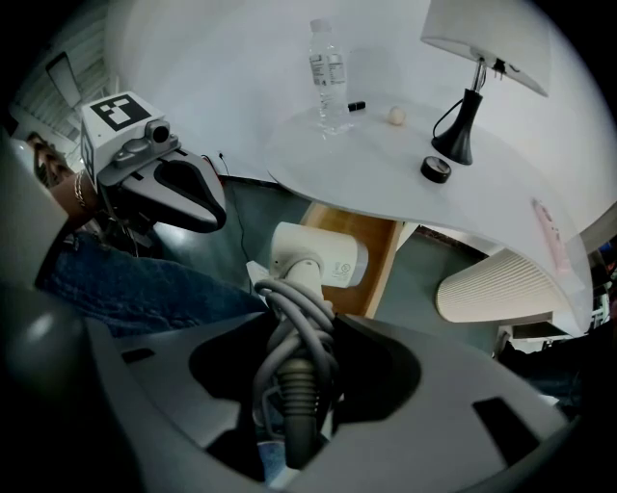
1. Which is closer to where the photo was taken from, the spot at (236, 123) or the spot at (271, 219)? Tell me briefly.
I'd say the spot at (236, 123).
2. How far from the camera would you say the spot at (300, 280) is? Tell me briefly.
Around 11.5 cm.
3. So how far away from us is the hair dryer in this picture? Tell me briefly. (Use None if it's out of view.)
Around 14.4 cm.
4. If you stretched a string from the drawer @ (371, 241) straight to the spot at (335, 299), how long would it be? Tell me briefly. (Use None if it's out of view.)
Roughly 19.3 cm in a straight line.
